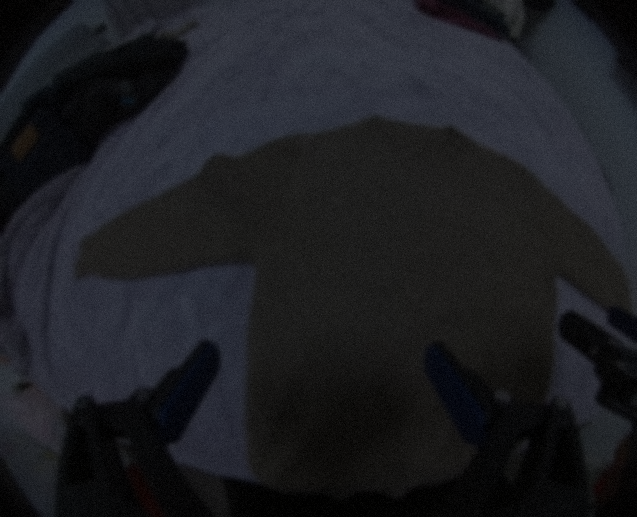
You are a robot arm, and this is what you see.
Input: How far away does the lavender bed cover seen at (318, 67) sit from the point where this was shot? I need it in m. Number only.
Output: 0.345
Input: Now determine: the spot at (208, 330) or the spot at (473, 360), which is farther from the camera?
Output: spot at (208, 330)
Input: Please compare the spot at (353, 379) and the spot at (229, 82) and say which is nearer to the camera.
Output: spot at (353, 379)
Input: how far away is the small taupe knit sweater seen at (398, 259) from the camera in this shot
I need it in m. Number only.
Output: 0.265
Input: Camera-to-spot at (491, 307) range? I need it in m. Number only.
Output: 0.239
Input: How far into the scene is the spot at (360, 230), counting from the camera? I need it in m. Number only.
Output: 0.277
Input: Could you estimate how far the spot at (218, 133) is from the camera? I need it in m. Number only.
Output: 0.332
